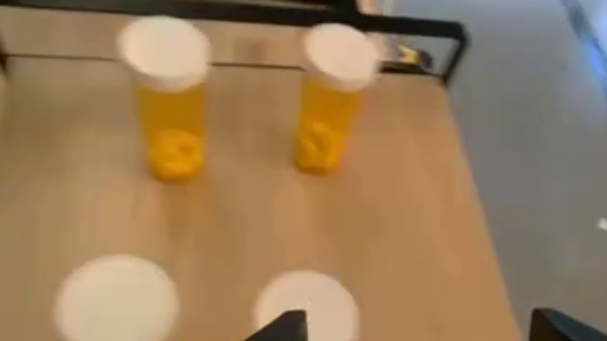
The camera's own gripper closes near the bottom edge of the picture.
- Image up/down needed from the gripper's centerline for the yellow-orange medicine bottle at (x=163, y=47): up
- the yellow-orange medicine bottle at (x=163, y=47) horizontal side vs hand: left
